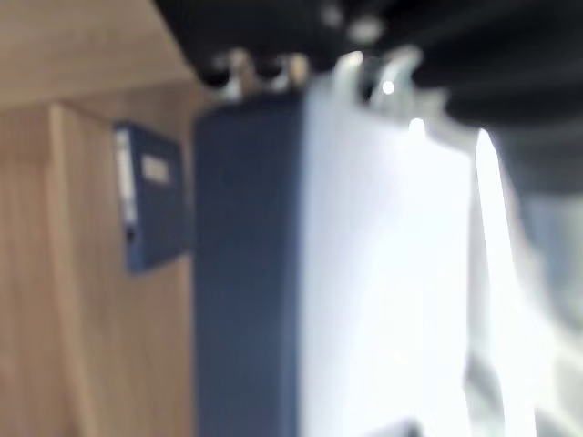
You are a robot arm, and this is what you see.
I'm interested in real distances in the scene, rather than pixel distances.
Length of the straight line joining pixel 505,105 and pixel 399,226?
4.0 centimetres
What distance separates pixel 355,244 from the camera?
6.9 centimetres
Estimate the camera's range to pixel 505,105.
7.2 centimetres
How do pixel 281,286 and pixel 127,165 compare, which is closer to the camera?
pixel 281,286
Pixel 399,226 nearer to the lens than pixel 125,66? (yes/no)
yes
